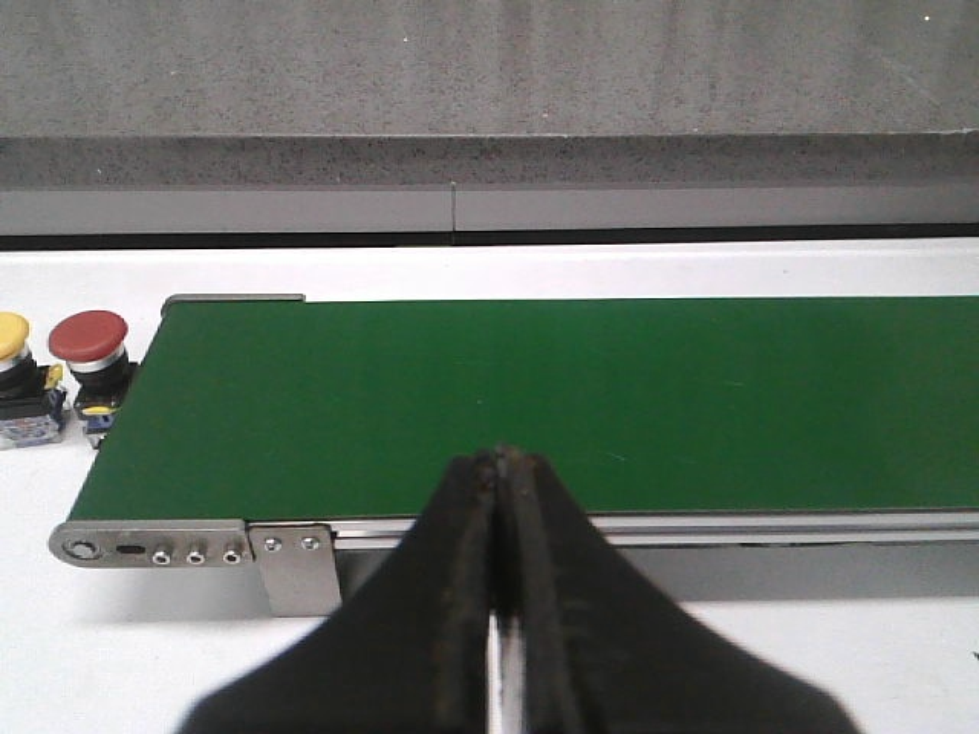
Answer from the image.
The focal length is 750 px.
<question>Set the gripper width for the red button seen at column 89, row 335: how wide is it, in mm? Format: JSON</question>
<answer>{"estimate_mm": 37}</answer>
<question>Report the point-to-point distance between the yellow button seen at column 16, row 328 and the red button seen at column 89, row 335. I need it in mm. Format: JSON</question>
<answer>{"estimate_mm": 42}</answer>
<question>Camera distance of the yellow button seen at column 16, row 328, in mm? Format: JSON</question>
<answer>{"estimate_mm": 400}</answer>
